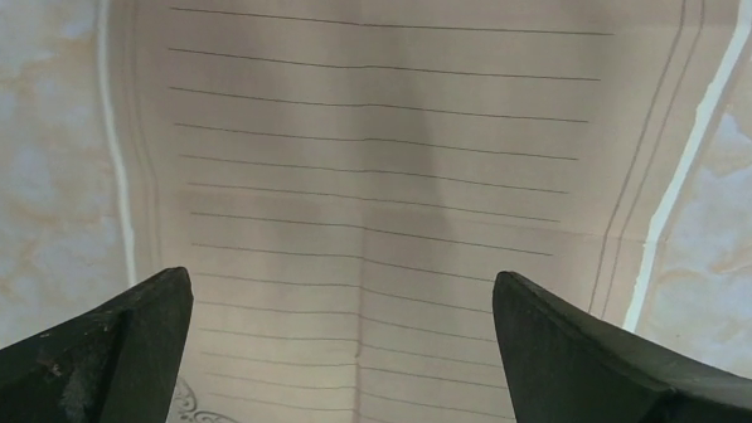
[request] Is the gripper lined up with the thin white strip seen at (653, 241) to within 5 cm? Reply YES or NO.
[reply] NO
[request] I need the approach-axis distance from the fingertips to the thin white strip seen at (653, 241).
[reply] approx. 2.1 cm
